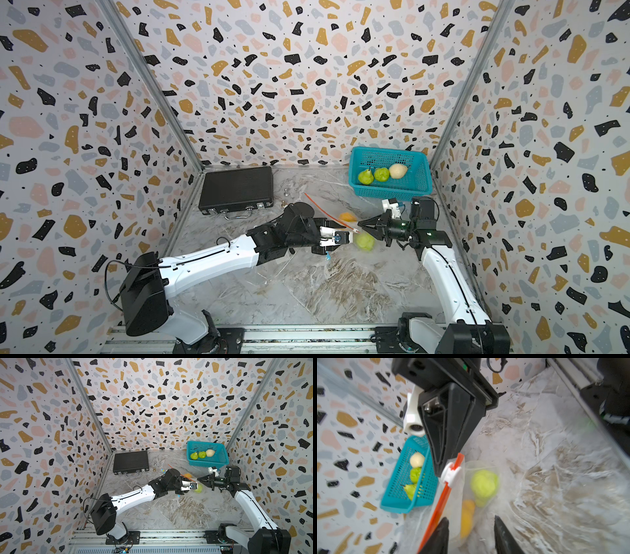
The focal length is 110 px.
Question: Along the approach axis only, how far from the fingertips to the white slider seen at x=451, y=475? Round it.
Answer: 1 inch

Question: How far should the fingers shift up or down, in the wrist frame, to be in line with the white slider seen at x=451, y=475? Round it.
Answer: 1 inch up

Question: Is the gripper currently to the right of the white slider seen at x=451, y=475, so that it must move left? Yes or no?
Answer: yes

